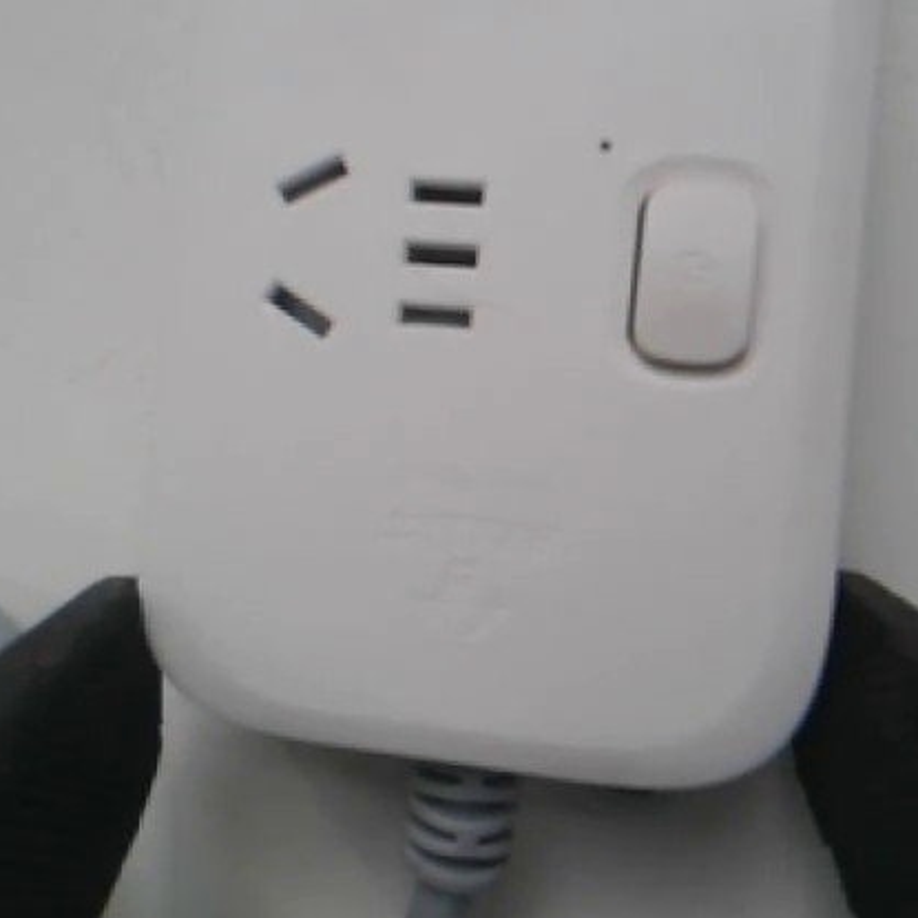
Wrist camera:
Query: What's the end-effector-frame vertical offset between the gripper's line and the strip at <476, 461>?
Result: up by 3.1 centimetres
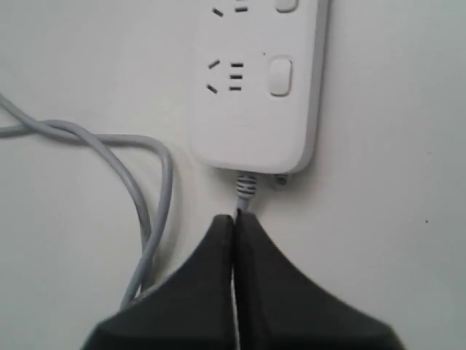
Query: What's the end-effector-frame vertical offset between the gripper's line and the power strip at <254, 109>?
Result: up by 3.0 centimetres
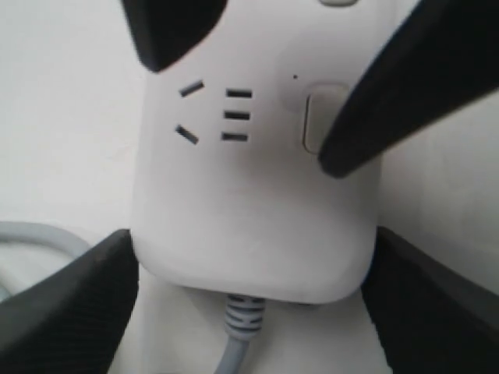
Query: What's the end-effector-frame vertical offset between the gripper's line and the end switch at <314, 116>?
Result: up by 4.9 centimetres
